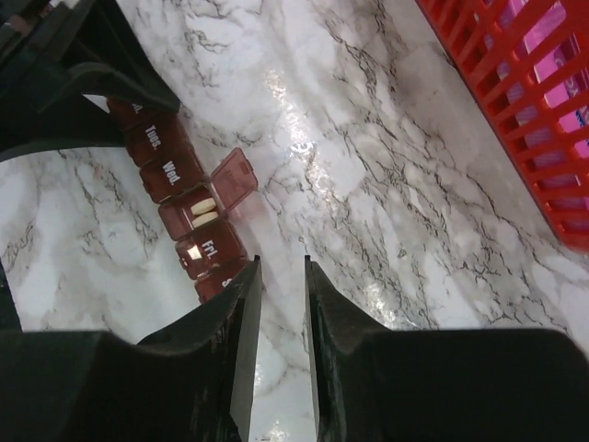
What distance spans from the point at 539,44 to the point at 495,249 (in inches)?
5.11

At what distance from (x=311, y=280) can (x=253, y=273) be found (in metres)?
0.02

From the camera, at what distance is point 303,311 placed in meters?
0.25

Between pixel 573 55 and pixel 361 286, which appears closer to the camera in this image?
pixel 573 55

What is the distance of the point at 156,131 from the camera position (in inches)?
9.63

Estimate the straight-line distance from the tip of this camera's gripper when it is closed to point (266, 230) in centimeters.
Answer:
10.9

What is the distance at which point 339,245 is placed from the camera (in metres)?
0.25

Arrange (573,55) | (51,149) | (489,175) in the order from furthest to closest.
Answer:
(489,175), (51,149), (573,55)

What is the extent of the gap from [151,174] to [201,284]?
0.08 metres

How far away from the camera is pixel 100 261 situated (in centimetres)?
26.2

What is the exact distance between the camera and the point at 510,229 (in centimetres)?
24.5

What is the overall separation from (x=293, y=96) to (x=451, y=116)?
4.50 inches

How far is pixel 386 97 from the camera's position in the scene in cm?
26.0

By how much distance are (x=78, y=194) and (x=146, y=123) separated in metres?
0.08

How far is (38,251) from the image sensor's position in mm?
266

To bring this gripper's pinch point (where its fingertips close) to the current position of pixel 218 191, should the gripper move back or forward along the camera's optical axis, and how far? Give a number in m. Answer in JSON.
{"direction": "forward", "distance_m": 0.086}

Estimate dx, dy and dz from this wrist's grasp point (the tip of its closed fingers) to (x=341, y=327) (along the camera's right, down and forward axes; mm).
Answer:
(16, 4, -68)

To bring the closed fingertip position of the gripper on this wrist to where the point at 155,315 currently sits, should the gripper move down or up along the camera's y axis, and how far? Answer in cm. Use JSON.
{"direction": "down", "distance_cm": 4.6}

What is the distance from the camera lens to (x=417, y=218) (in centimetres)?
25.0

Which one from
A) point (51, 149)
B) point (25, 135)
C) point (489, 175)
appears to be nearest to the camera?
point (25, 135)

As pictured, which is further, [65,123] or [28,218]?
[28,218]

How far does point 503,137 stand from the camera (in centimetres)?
23.4

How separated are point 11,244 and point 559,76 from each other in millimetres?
360

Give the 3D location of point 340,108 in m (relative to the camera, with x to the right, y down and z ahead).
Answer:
(0.031, -0.083, 0.262)

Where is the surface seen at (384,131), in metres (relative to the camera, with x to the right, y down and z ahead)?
(0.062, -0.065, 0.258)

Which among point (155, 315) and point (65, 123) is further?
point (155, 315)

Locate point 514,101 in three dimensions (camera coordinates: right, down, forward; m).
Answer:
(0.127, -0.070, 0.208)
